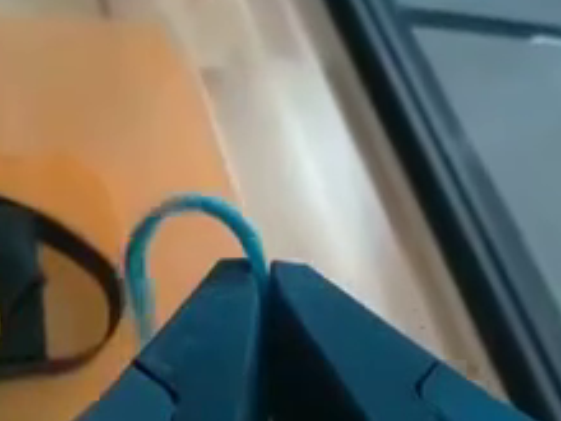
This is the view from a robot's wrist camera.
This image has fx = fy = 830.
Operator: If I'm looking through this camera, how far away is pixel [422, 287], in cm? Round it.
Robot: From where the picture was taken, pixel [422, 287] is about 38 centimeters away.
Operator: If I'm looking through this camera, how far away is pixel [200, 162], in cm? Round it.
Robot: From where the picture was taken, pixel [200, 162] is about 32 centimeters away.
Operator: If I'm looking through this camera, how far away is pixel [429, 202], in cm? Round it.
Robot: From where the picture was taken, pixel [429, 202] is about 41 centimeters away.
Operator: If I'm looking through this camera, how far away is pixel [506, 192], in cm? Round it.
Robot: From where the picture was taken, pixel [506, 192] is about 196 centimeters away.
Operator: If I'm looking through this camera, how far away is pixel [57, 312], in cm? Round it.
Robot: From where the picture was taken, pixel [57, 312] is about 28 centimeters away.
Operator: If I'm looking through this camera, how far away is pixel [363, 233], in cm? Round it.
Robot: From where the picture was taken, pixel [363, 233] is about 38 centimeters away.
